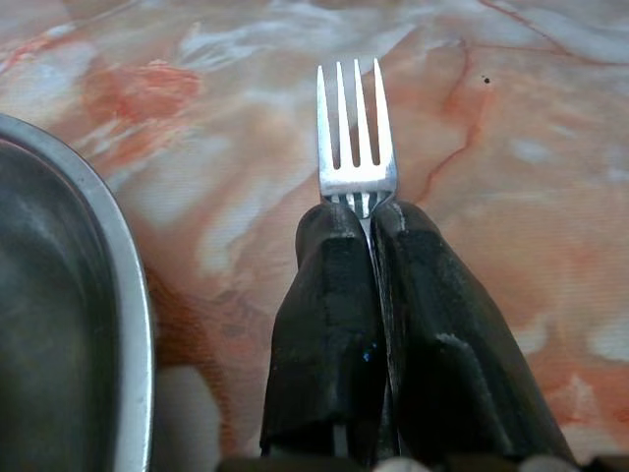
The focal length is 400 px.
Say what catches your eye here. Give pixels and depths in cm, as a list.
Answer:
- fork [358, 180]: 12.7 cm

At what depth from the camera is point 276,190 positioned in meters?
0.12

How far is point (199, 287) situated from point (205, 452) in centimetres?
3.9

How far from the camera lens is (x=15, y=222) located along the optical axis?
0.348 feet

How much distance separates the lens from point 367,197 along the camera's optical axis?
124 mm

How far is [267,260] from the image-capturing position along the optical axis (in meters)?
0.11

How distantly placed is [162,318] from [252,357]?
0.03 m

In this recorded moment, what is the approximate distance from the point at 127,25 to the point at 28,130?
0.438 ft

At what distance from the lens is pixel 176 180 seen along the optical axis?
0.421 feet

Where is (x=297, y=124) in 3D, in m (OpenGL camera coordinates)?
(-0.005, 0.039, -0.143)

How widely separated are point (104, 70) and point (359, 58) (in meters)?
0.11

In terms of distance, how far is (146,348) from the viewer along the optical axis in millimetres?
64

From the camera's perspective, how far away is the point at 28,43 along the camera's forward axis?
19.2cm

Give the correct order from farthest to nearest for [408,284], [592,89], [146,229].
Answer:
1. [592,89]
2. [146,229]
3. [408,284]

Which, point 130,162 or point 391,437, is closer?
point 391,437

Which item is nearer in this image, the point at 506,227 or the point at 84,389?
the point at 84,389

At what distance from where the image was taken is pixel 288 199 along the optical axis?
0.12 metres

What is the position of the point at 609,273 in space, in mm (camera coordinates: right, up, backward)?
(81, -12, -104)
